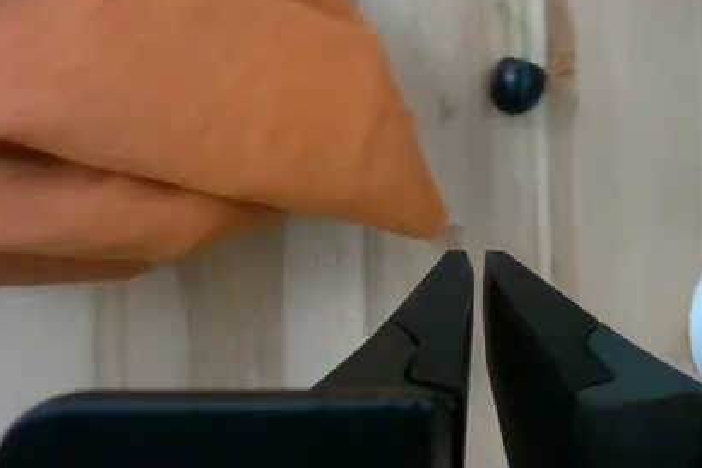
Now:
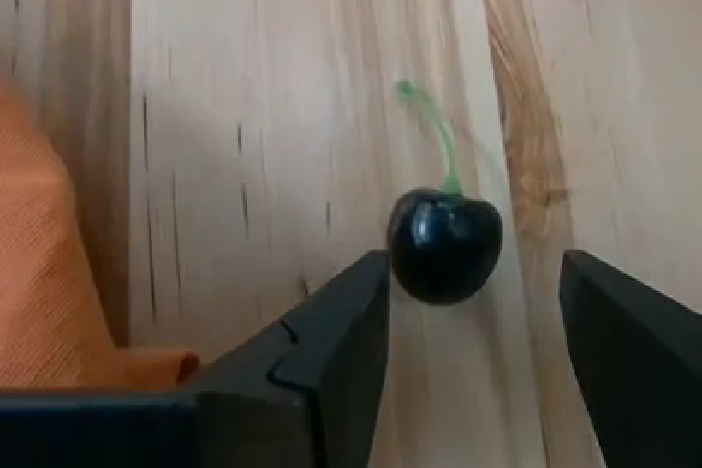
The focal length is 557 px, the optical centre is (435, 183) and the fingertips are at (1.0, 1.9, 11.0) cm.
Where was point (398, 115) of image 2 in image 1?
[493, 14]
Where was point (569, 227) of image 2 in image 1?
[573, 90]
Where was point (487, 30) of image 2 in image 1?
out of view
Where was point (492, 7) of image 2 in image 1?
out of view
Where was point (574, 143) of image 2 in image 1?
[582, 45]
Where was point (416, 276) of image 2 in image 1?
[500, 99]
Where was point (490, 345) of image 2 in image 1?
[529, 140]
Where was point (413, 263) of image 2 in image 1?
[503, 90]
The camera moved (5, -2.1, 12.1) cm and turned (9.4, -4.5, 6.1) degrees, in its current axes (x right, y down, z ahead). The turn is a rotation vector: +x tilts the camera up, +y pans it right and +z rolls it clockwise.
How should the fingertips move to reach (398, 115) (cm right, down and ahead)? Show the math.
Same point in image 1: (493, 14)
Lens distortion: small
With the camera's turn undone = (493, 14) rotated by (-9.4, 4.5, -6.1) degrees = (522, 101)
Disparity in x = 522 - 398 = 124 px
Pixels from centre = 522 - 435 = 87 px
Depth = (focal length * move right - pixels from centre * move ahead) / disparity = (557 * 5 - 87 * 12.1) / 124 = (2785 - 1052.7) / 124 = 1732.3 / 124 = 14.0 cm
Right of the camera = (x - centre x) * depth / focal length = (398 - 435) * 14.0 / 557 = -0.9 cm
Down from the camera = (y - centre y) * depth / focal length = (115 - 183) * 14.0 / 557 = -1.7 cm
Offset = (right, down, depth) - fingertips = (-0.9, -1.7, 14.0) - (1.0, 1.9, 11.0) = (-1.9, -3.6, 3.0) cm
Between the fingers? no
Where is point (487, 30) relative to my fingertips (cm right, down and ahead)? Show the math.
Same point in image 1: out of view, so can't triangulate
Depth by eye ≈ 14.9 cm
Right of the camera = (x - centre x) * depth / focal length = (487 - 435) * 14.9 / 557 = 1.4 cm
Down from the camera = (y - centre y) * depth / focal length = (30 - 183) * 14.9 / 557 = -4.1 cm
Offset = (right, down, depth) - fingertips = (1.4, -4.1, 14.9) - (1.0, 1.9, 11.0) = (0.4, -6.0, 3.9) cm
Between the fingers? no
